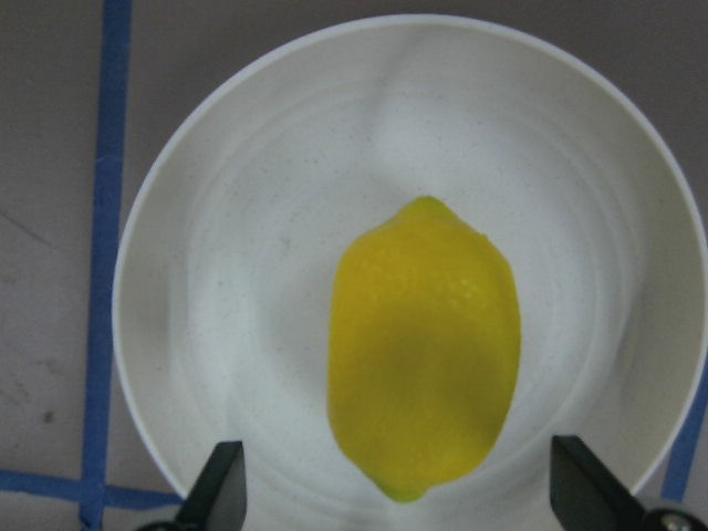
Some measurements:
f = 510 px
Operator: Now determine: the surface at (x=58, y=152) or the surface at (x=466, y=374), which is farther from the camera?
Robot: It's the surface at (x=58, y=152).
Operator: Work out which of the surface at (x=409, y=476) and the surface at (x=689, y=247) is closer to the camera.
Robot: The nearer one is the surface at (x=409, y=476).
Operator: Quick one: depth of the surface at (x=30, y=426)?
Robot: Roughly 21 centimeters from the viewpoint.
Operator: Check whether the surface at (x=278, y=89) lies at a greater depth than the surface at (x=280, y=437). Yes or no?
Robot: No.
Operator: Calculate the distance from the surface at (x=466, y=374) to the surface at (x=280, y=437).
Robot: roughly 9 centimeters
